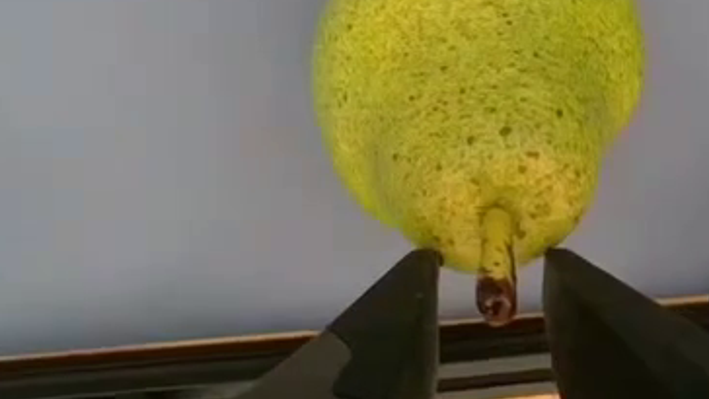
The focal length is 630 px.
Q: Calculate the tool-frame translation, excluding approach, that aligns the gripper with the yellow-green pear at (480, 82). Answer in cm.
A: 0.1 cm to the left, 3.1 cm up
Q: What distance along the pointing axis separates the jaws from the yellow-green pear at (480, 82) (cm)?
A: Roughly 2.0 cm
